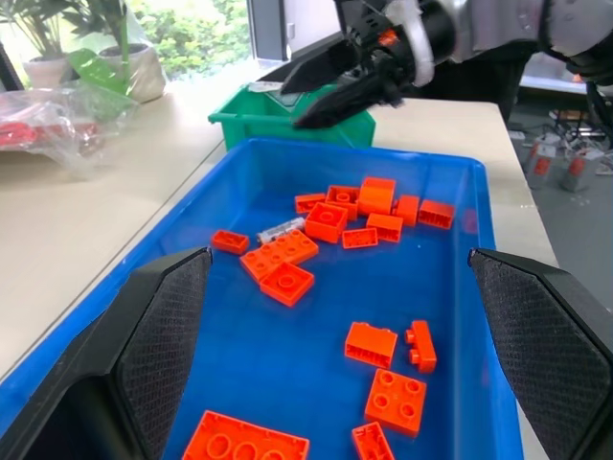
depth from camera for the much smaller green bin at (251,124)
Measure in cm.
40.4cm

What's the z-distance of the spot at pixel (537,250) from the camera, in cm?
31.3cm

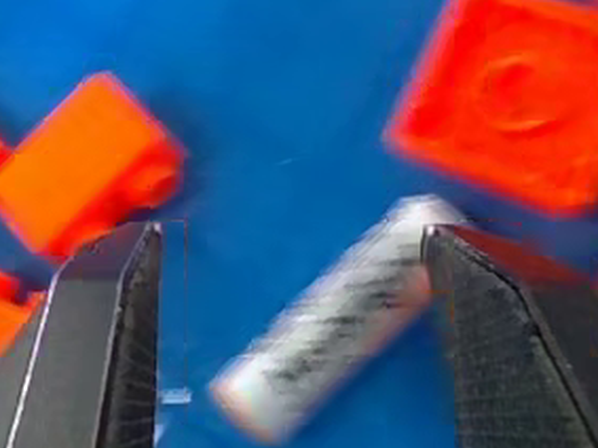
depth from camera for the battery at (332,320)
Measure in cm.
13.7cm

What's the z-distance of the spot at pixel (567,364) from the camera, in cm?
7.3cm

